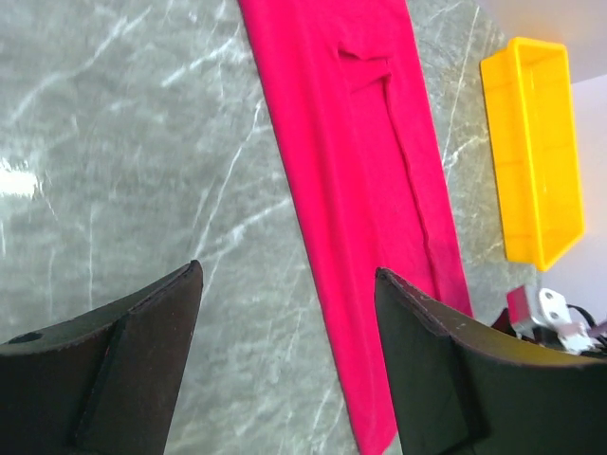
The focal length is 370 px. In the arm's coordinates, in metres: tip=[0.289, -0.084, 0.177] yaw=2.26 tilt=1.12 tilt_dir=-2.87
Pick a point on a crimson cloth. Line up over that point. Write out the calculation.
Crimson cloth: at (340, 70)
Spot straight below the gripper: (155, 266)
Error right in the image ≈ 0.169 m
Error up in the image ≈ 0.202 m
Image right, in the arm's axes = (cos(yaw), sin(yaw)) = (cos(2.26), sin(2.26)) = (-0.636, 0.772)
Image up, in the arm's axes = (-sin(yaw), cos(yaw)) = (-0.772, -0.636)
Move = error right × image right + error up × image up = 0.169 × (-0.636, 0.772) + 0.202 × (-0.772, -0.636) = (-0.263, 0.002) m
Goal = tip + move = (0.289, -0.084) + (-0.263, 0.002) = (0.026, -0.082) m
Length of the move = √((-0.263)² + 0.002²) = 0.263 m
Lined up before moving (within 0.02 m)? 0.263 ≥ 0.02, so no
